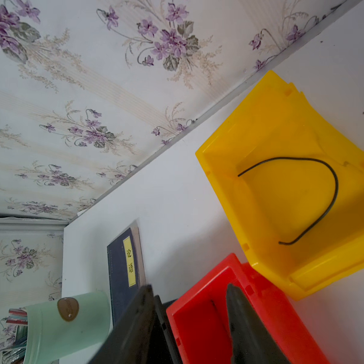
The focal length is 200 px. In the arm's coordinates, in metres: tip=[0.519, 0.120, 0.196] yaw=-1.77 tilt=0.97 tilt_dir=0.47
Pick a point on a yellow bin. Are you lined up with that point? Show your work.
Yellow bin: pixel (223, 195)
Where the gripper would land if lowered vertically: (300, 261)
Gap right in the image ≈ -0.049 m
Gap up in the image ≈ 0.066 m
Image right, in the arm's axes = (cos(yaw), sin(yaw)) = (cos(-1.77), sin(-1.77)) = (-0.198, -0.980)
Image up, in the arm's axes = (-sin(yaw), cos(yaw)) = (0.980, -0.198)
Move = gap right · image right + gap up · image up = -0.049 · (-0.198, -0.980) + 0.066 · (0.980, -0.198) = (0.074, 0.035) m
Target = tip + move = (0.519, 0.120) + (0.074, 0.035) = (0.593, 0.155) m
Distance to move = √(0.074² + 0.035²) = 0.082 m
Lined up (within 0.02 m)? 0.082 ≥ 0.02, so no
